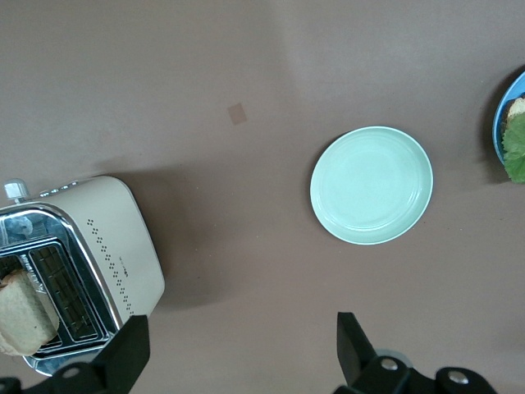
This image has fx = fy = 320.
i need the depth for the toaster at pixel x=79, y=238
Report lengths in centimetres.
38.6
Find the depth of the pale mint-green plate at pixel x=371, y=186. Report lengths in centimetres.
53.2
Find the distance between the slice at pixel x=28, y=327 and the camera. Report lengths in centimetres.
40.0
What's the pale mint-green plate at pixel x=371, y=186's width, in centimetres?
19.8
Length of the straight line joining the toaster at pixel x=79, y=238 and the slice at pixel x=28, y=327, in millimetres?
138
